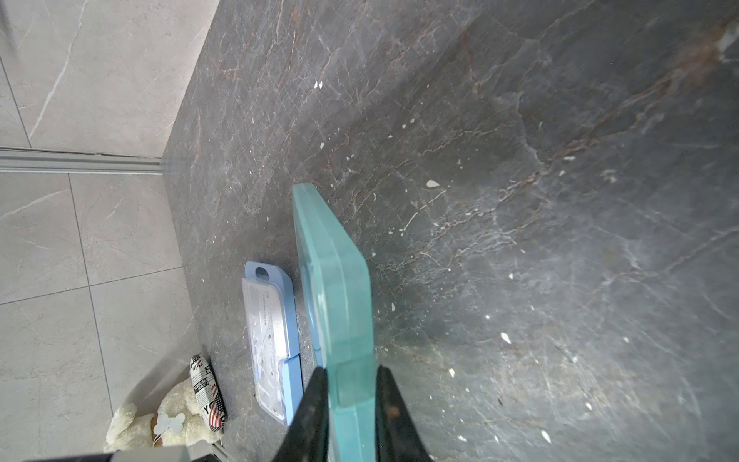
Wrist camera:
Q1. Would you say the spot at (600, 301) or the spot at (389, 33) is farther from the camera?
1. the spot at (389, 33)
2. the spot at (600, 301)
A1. 1. the spot at (389, 33)

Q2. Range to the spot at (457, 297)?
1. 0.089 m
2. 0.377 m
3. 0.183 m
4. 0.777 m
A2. 3. 0.183 m

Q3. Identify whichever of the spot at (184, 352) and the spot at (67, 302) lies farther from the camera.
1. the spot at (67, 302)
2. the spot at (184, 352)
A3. 2. the spot at (184, 352)

